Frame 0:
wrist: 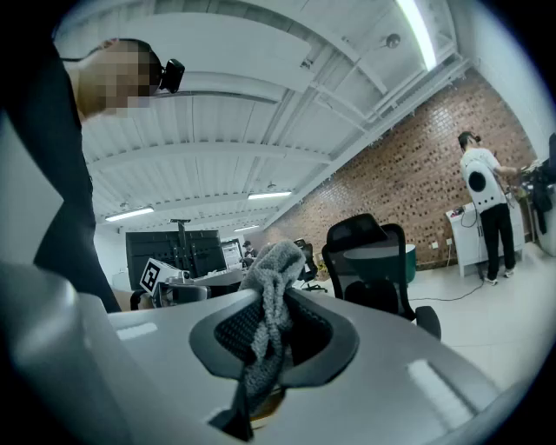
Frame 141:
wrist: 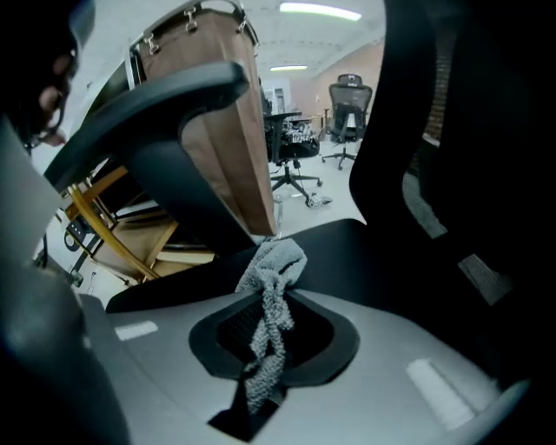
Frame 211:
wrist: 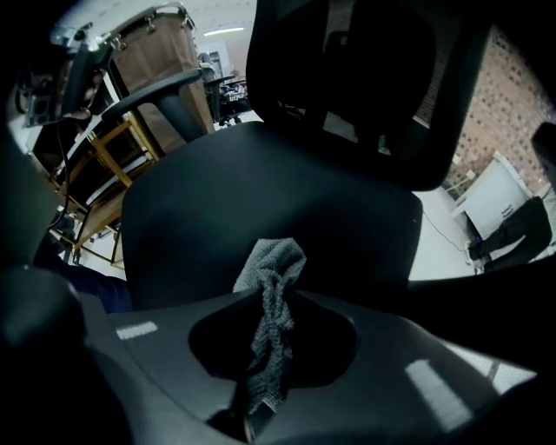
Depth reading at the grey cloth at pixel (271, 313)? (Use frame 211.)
Roughly 9 cm.
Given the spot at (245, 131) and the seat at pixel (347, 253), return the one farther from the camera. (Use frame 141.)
The spot at (245, 131).
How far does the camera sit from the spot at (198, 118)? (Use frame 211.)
Roughly 44 cm.
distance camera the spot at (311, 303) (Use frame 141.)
Roughly 8 cm.
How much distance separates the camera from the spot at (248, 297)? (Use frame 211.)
Roughly 8 cm.
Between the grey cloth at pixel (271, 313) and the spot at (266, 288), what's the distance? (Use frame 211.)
Roughly 2 cm.
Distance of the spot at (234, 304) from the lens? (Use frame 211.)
Roughly 7 cm.
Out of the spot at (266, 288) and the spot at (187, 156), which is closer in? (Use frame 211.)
The spot at (266, 288).
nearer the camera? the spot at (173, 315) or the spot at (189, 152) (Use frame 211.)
The spot at (173, 315).
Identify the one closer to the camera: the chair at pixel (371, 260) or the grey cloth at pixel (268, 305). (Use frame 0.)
The grey cloth.
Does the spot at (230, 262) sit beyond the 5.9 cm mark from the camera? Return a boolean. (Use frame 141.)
True
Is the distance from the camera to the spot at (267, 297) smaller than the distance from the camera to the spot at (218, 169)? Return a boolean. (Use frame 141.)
True
